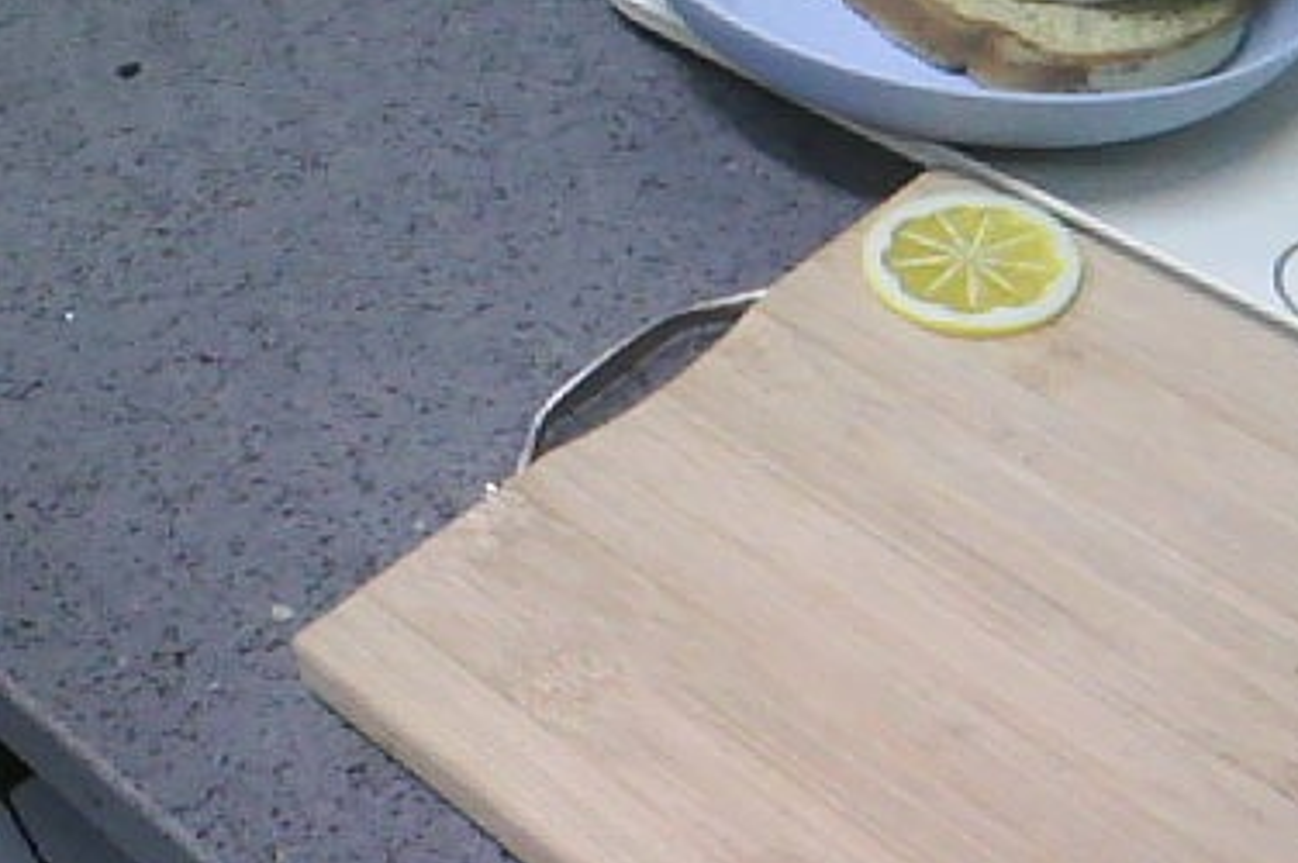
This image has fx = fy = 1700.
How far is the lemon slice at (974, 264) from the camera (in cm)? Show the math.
True size ≈ 5.8 cm
Opposite edges: (864, 264), (1082, 264)
Size in pixels = 1082 - 864 = 218 px
Depth = focal length × true size / size in pixels = 1700 × 5.8 / 218 = 45.2 cm
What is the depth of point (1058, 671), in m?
0.371
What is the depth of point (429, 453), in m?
0.430
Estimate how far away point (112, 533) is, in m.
0.411
